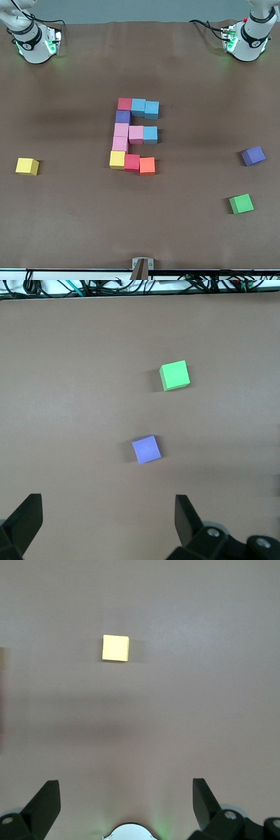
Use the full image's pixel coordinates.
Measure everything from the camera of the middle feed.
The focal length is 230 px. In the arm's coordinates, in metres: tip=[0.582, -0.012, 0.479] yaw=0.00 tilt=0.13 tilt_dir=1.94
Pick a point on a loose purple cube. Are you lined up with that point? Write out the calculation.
Loose purple cube: at (145, 450)
Going straight down, the gripper lands at: (127, 450)
Offset right in the image ≈ 0.047 m
Offset up in the image ≈ 0.005 m
Image right, in the arm's axes = (cos(yaw), sin(yaw)) = (cos(0.00), sin(0.00)) = (1.000, 0.000)
Image up, in the arm's axes = (-sin(yaw), cos(yaw)) = (0.000, 1.000)
Move = offset right × image right + offset up × image up = 0.047 × (1.000, 0.000) + 0.005 × (0.000, 1.000) = (0.047, 0.005) m
New position = tip + move = (0.582, -0.012) + (0.047, 0.005) = (0.629, -0.007) m
Distance to move = √(0.047² + 0.005²) = 0.047 m
Lined up (within 0.02 m)? 0.047 ≥ 0.02, so no
